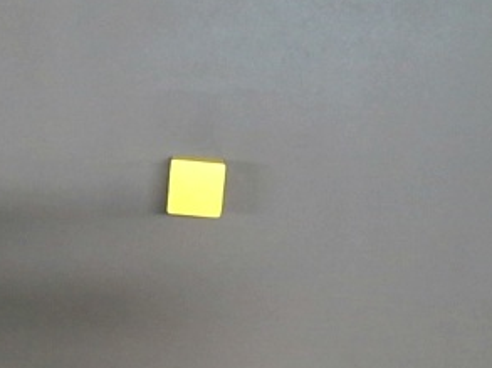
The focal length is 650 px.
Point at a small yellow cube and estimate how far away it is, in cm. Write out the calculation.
Location: (197, 180)
Edge pixels: (194, 215), (198, 158)
Span in the image = sqrt((198 - 194)^2 + (215 - 158)^2) = 57 px
Actual span ≈ 5.1 cm
Distance from the camera = focal length * actual span / span in the image = 650 * 5.1 / 57 = 58.2 cm
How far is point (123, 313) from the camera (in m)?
0.659
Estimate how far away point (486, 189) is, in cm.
62.6
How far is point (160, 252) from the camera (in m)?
0.646
